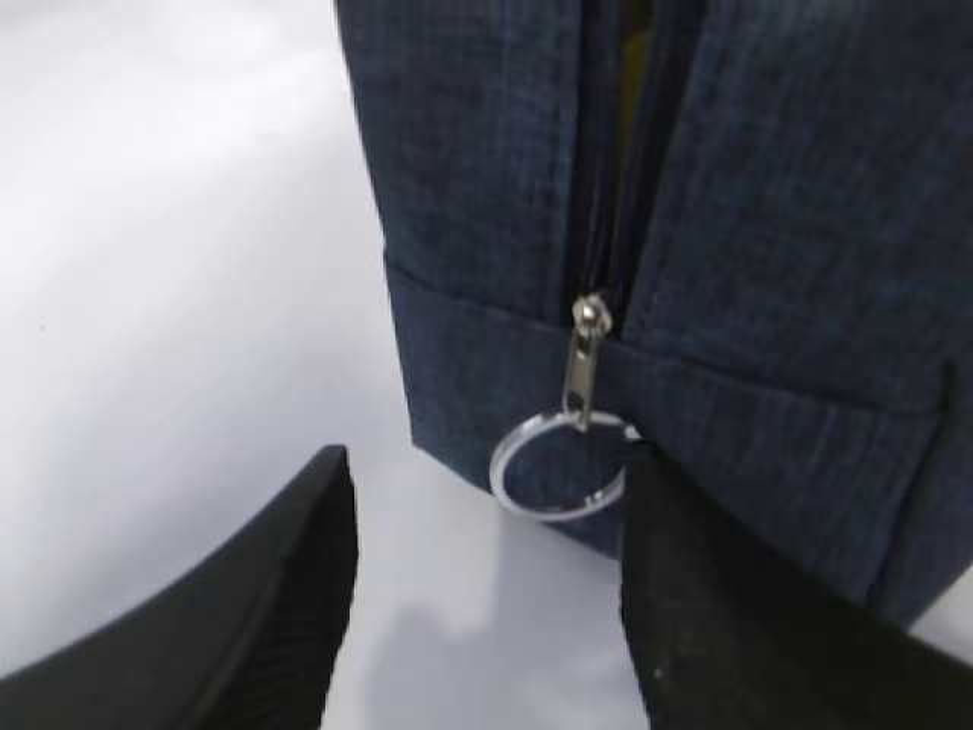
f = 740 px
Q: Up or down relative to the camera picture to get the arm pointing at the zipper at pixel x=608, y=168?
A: up
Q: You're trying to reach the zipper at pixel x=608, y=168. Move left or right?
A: right
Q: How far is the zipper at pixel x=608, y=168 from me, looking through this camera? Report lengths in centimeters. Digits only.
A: 10.7
